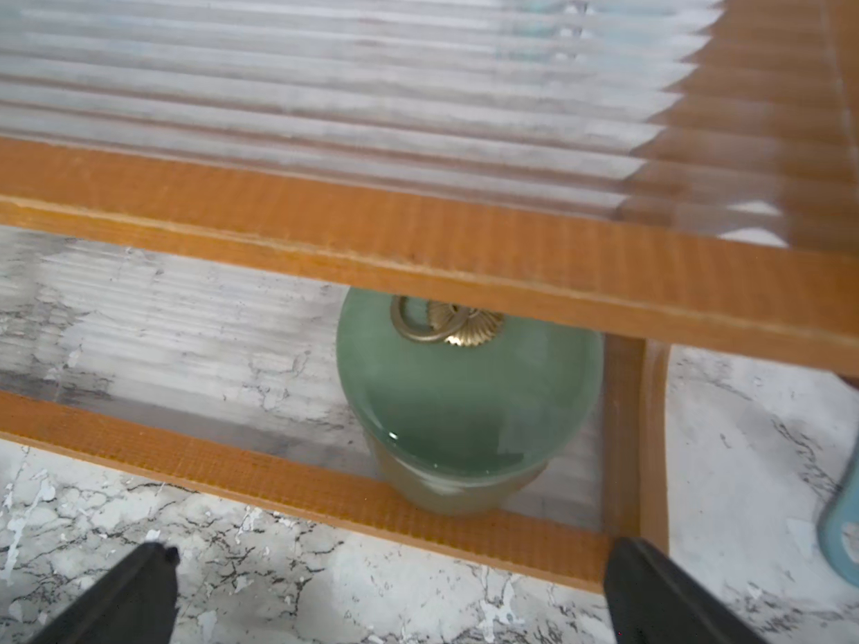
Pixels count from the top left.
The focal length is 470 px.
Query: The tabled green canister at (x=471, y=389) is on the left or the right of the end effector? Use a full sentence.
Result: In this image, the tabled green canister at (x=471, y=389) sits on the gripper's right.
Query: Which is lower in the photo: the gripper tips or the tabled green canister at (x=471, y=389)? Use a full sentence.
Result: In the photo, the gripper tips appear lower than the tabled green canister at (x=471, y=389).
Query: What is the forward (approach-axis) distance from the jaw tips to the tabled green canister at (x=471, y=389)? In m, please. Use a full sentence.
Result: For the fingertips to be even with the tabled green canister at (x=471, y=389), the arm must advance 0.041 m.
